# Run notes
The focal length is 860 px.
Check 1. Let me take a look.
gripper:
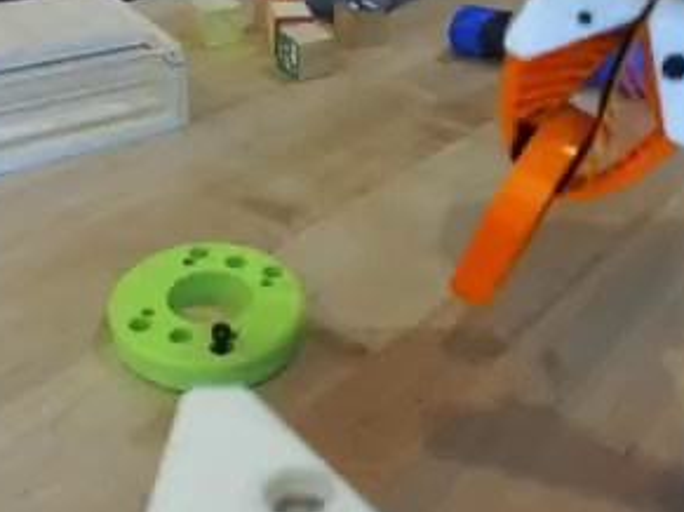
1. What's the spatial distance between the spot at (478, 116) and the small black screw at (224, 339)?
~30.8 cm
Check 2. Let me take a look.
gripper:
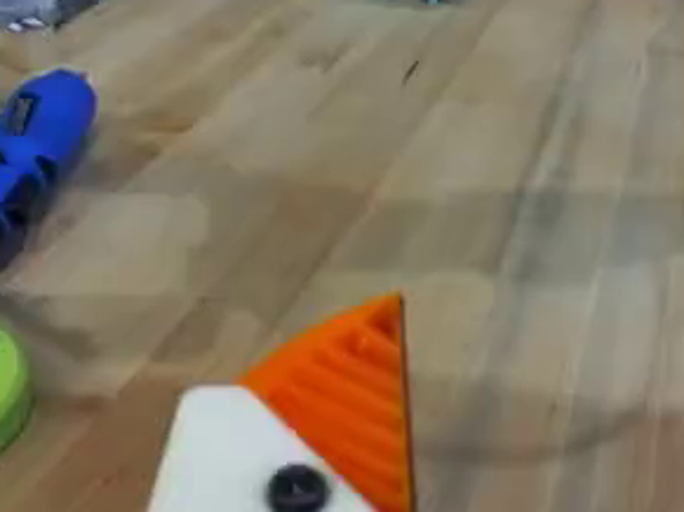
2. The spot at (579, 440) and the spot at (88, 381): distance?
~21.8 cm
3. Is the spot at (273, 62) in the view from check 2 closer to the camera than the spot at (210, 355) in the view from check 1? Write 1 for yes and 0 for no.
0
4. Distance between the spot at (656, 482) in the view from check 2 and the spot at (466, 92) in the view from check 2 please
~37.9 cm
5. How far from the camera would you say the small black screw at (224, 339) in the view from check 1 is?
~36.8 cm
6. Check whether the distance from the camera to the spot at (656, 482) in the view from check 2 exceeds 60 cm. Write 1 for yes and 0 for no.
0
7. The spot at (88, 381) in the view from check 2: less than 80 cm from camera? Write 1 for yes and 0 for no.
1
